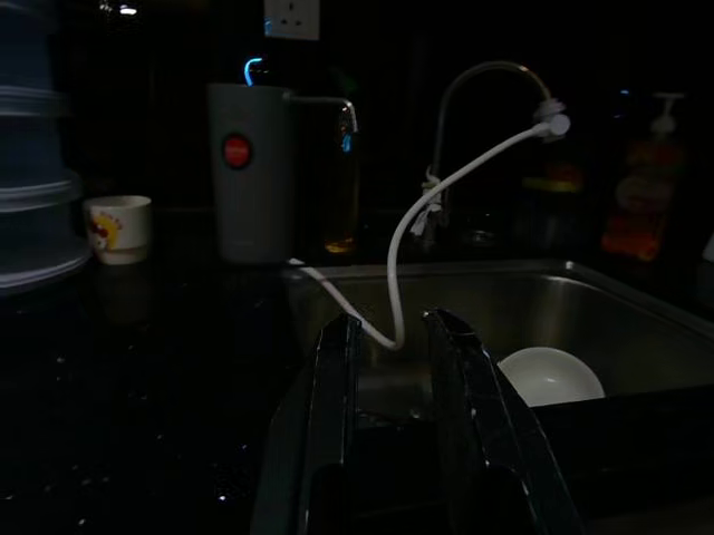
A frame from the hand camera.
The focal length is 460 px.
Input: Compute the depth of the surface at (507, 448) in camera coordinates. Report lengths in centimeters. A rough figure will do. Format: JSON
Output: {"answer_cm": 7}
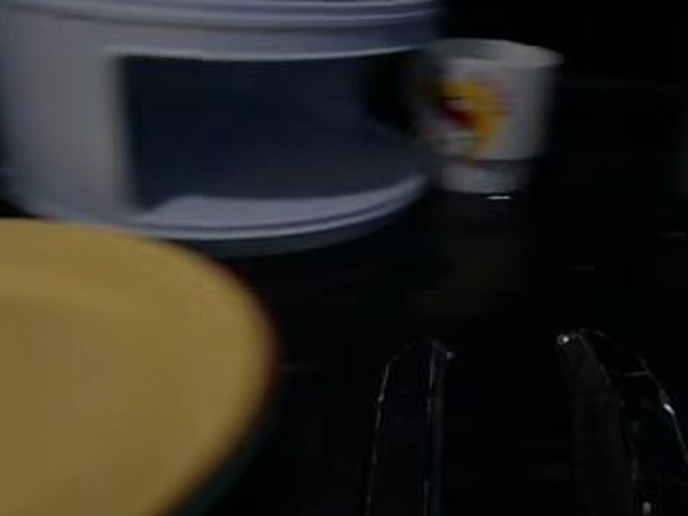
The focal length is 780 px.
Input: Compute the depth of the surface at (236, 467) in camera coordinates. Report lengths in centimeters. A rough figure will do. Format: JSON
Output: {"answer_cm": 22}
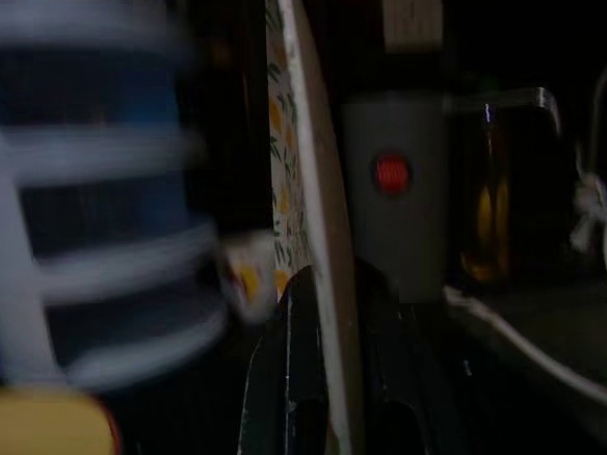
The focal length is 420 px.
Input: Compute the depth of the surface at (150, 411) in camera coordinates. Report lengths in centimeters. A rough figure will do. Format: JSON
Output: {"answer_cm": 34}
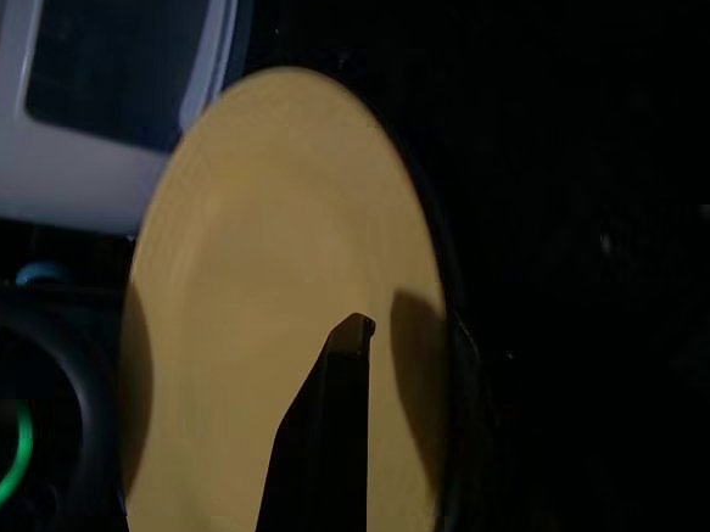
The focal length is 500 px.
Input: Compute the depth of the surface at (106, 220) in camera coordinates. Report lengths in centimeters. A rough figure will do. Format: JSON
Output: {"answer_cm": 29}
